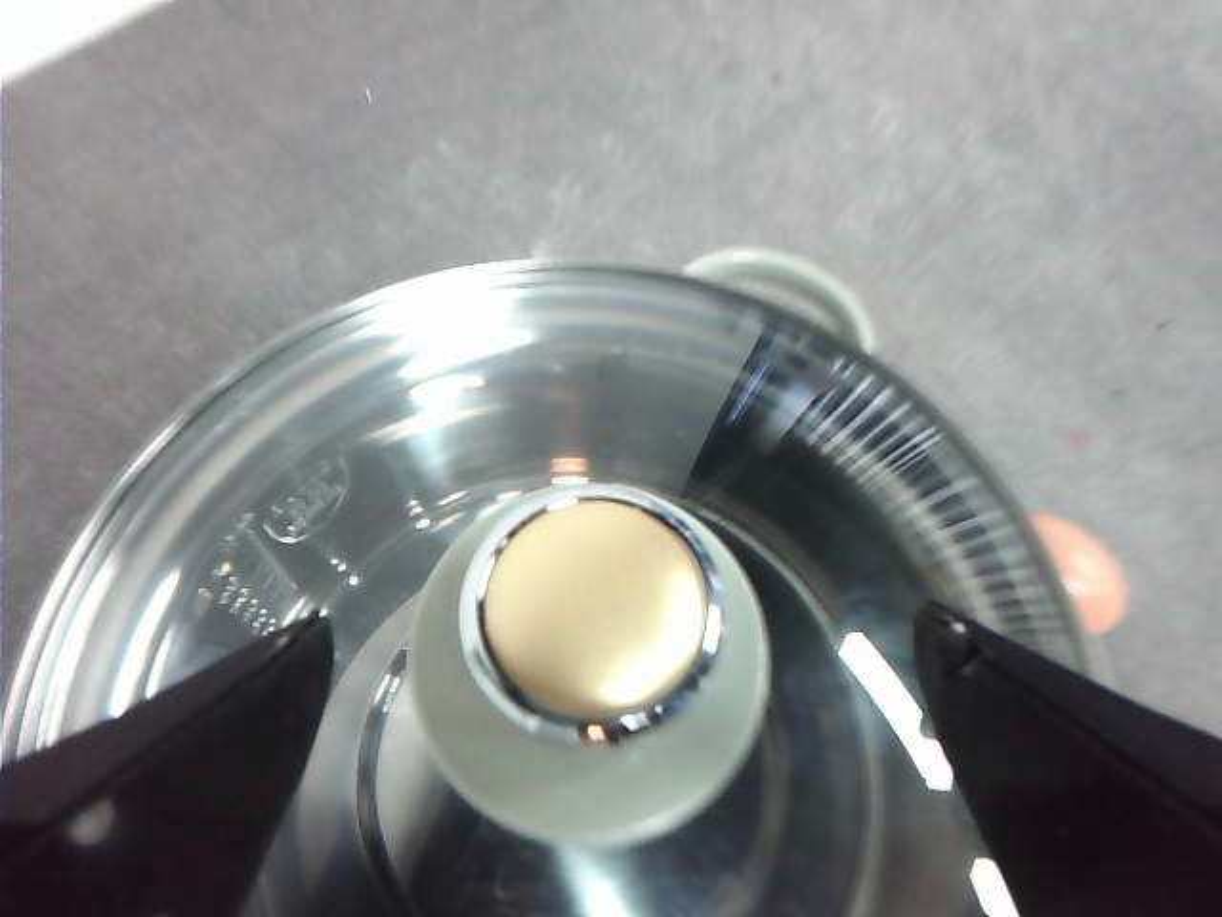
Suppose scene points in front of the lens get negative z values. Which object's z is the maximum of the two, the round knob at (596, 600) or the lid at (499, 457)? the round knob
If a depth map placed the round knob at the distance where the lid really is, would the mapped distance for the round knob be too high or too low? too high
